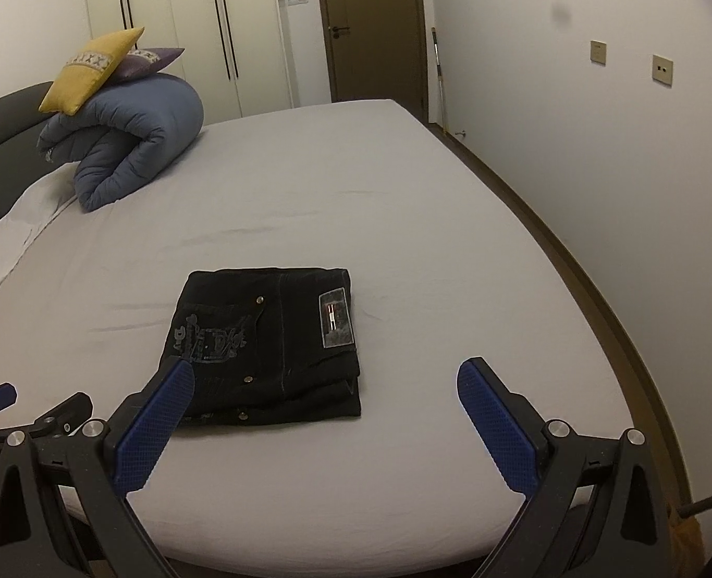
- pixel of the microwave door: no microwave door visible
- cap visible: no
